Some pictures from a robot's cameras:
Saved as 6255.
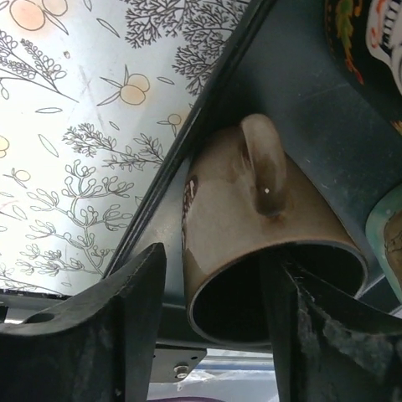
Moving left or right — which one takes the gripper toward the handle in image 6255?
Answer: right
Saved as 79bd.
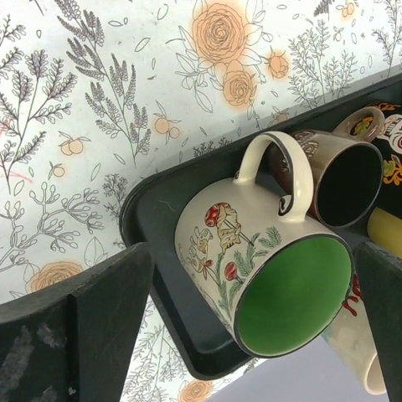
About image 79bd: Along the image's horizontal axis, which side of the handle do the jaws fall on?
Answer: left
